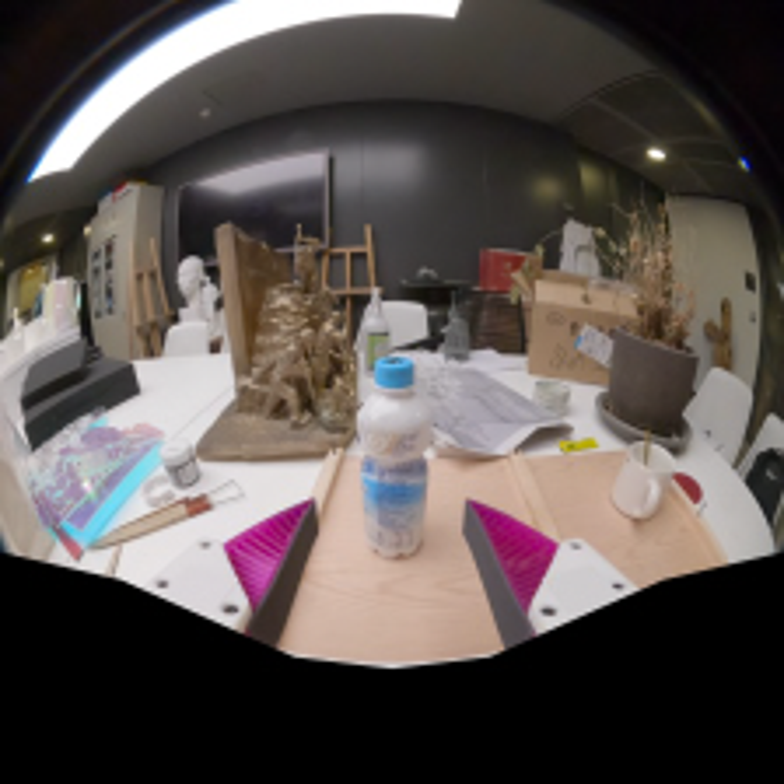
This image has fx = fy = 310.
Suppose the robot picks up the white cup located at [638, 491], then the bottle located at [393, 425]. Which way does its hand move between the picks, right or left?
left
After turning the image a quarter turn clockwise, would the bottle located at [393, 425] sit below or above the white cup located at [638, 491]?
above
